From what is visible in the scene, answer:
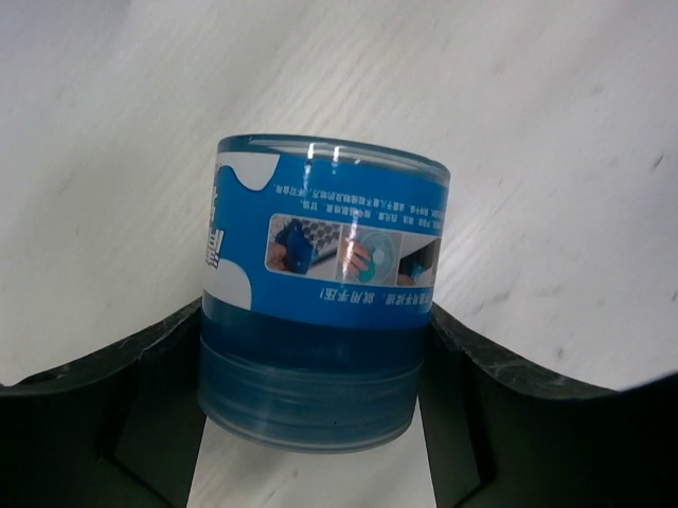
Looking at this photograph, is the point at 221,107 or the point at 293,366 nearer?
the point at 293,366

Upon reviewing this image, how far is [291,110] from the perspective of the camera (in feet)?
0.469

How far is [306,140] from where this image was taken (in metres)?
0.087

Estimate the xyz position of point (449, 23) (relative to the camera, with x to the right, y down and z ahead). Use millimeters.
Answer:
(41, -81, 142)

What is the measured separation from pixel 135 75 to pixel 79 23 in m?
0.023

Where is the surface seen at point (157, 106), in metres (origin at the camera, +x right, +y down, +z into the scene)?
(-0.059, -0.051, 0.140)

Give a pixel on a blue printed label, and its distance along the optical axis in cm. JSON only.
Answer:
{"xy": [323, 275], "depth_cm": 8.8}

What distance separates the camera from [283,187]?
8.7cm

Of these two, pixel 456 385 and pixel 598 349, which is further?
pixel 598 349

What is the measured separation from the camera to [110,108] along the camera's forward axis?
139mm

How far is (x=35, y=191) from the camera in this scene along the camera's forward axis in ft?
0.463

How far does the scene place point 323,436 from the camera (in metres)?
0.092

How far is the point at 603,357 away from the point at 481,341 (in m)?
0.097

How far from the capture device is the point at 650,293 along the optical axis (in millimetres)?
160

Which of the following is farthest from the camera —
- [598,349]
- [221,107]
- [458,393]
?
[598,349]

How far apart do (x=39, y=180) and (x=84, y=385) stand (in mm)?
105

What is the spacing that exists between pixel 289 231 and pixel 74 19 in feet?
0.376

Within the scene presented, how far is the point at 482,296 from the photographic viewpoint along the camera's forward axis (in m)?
0.156
